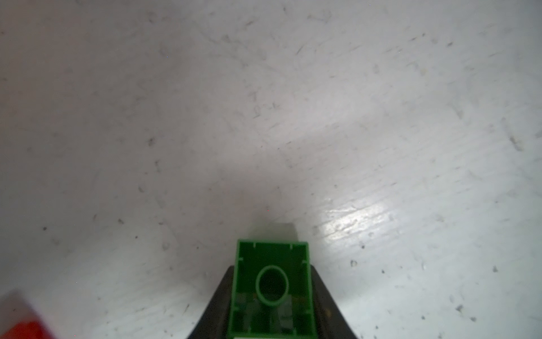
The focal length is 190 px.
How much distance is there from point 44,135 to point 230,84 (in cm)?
9.1

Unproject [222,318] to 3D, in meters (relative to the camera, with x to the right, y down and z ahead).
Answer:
(-0.016, 0.049, 0.065)

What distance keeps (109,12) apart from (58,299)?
0.446ft

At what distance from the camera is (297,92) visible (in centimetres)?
8.5

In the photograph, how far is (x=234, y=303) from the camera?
72 millimetres

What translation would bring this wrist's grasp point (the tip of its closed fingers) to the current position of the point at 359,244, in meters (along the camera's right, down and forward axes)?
(0.045, -0.014, 0.000)

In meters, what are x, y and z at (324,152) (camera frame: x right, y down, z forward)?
(0.025, -0.005, 0.088)

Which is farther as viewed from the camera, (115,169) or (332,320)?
(115,169)

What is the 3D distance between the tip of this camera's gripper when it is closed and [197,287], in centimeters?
3.8

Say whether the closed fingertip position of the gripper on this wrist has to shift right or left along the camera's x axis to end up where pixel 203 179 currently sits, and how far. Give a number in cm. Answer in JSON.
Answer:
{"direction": "left", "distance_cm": 3.1}

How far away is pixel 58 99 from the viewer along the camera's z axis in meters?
0.09

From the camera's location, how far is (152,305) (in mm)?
100

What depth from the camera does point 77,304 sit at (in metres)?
0.10

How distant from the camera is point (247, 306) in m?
0.07

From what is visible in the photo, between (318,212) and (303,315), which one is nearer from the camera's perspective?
(303,315)

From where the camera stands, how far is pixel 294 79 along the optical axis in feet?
0.28

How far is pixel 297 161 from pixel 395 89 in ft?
0.17

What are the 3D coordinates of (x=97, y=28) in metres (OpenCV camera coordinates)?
(-0.076, -0.056, 0.083)

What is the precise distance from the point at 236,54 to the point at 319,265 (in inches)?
4.00

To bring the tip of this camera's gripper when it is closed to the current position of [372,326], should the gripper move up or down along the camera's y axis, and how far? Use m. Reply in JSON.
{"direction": "down", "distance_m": 0.028}

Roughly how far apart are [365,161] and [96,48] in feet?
0.43

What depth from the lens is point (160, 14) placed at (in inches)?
3.24

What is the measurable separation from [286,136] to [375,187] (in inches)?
1.88

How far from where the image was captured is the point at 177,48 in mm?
84

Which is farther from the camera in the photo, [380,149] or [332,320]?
[380,149]
